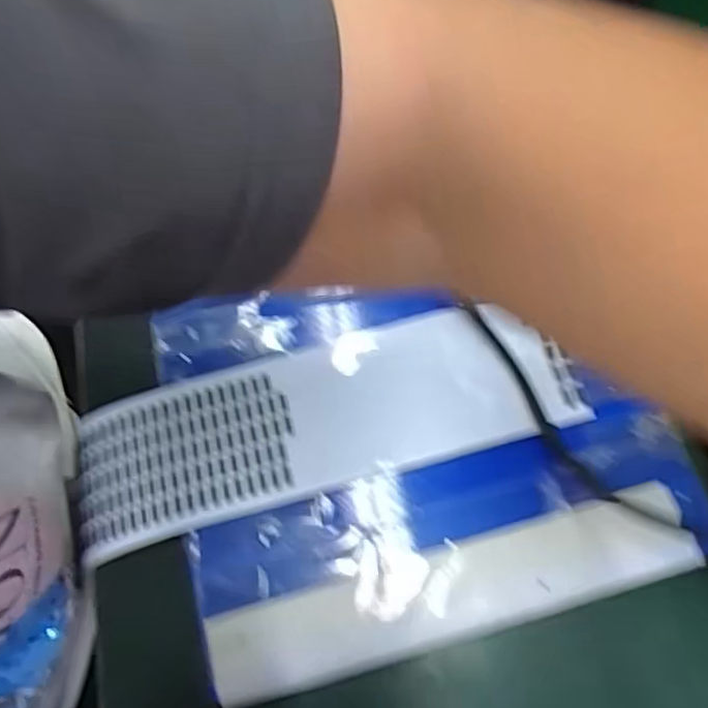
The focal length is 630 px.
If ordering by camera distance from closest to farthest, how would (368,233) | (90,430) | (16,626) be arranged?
1. (368,233)
2. (16,626)
3. (90,430)

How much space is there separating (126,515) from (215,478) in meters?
0.041

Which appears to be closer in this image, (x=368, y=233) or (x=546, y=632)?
(x=368, y=233)

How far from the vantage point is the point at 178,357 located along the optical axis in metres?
0.293

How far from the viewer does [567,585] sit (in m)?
0.242

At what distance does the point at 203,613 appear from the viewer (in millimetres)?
246

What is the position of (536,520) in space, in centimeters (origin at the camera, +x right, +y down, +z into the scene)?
(7.4, 6.7, 25.3)

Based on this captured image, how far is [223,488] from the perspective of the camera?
0.262 metres

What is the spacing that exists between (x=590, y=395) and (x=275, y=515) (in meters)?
0.143

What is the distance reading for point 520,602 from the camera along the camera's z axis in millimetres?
242

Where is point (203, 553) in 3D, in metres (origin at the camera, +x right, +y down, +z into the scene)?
(-0.061, 0.080, 0.252)

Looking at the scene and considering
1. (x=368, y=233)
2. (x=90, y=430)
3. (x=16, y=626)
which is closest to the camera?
(x=368, y=233)

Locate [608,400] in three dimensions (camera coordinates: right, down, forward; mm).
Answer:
(109, 20, 270)

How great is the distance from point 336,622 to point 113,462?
0.119 meters

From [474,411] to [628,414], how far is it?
0.214ft

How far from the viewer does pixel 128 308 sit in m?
0.171

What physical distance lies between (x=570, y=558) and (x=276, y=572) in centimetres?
11.6

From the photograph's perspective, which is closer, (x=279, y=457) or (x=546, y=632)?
(x=546, y=632)

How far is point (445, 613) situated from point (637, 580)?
0.245ft

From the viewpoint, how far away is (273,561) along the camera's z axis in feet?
0.826

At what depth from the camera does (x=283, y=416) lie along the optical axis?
27.6 cm

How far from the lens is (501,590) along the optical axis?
9.62 inches
